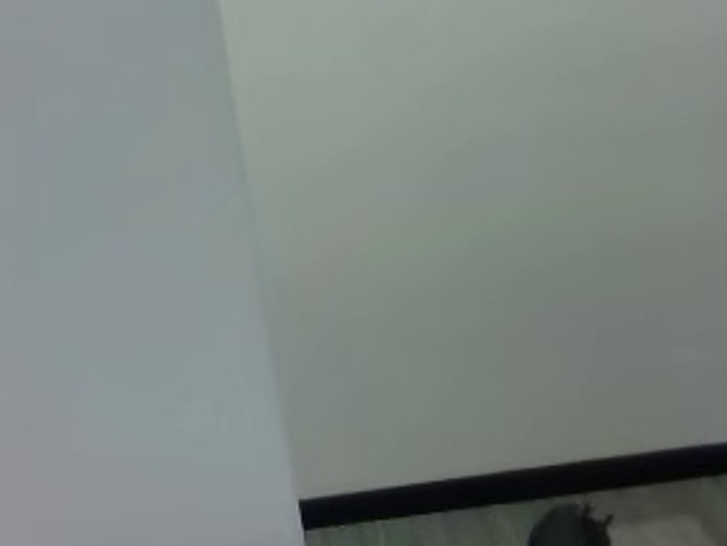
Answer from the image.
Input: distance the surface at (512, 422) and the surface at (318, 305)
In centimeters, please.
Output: Somewhere around 43.7 cm.
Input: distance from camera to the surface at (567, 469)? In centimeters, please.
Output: 307.8 cm, roughly.
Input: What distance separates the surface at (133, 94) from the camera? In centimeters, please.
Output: 78.2 cm.
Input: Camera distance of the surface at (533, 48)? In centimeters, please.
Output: Estimated at 276.2 cm.
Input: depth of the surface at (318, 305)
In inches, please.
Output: 112.4 in or so.
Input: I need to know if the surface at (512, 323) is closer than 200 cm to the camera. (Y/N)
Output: N
